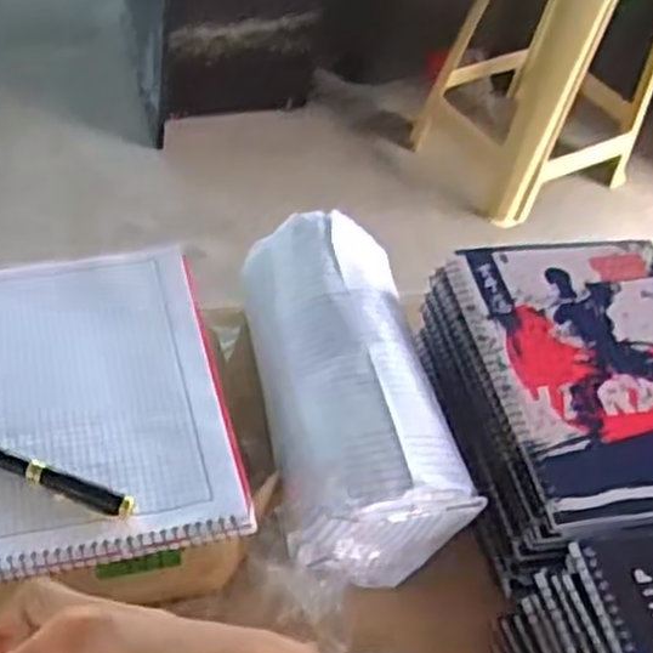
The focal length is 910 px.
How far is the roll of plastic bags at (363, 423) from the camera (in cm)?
58.3
